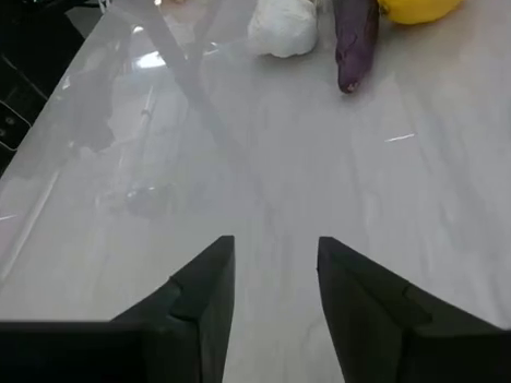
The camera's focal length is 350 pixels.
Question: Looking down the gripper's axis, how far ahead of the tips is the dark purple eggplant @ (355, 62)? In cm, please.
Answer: 13.9 cm.

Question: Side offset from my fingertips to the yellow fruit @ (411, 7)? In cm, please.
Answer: 9.4 cm to the right.

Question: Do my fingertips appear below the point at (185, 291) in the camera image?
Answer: No.

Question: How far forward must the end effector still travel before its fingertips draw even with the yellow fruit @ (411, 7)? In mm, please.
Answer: 153 mm.

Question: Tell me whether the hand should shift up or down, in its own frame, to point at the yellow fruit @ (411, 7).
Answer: Up.

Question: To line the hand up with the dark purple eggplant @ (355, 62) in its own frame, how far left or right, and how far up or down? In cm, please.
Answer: 5.8 cm to the right, 5.3 cm up.

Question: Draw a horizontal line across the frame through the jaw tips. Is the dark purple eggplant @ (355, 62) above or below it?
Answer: Above.

